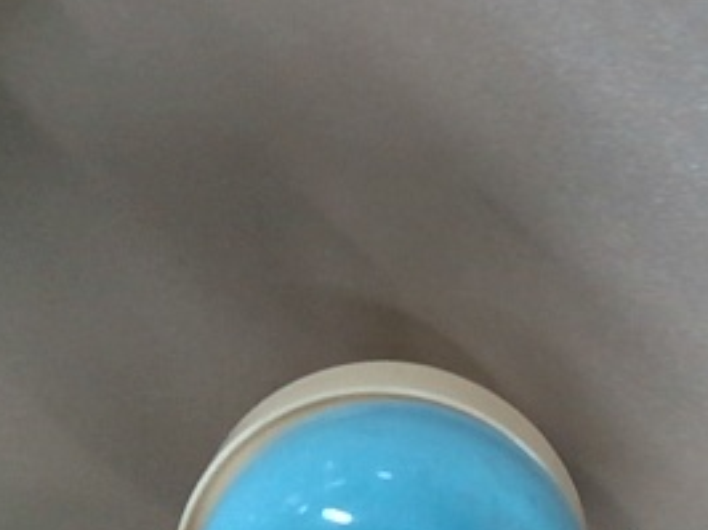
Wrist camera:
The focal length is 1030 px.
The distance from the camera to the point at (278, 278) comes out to 19.4 centimeters.
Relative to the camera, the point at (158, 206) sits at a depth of 19.5 centimeters.
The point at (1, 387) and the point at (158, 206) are 4.7 centimeters apart.
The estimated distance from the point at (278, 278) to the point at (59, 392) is 4.8 centimeters.
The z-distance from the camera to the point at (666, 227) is 18.3 centimeters.
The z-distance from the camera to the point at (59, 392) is 20.3 centimeters.
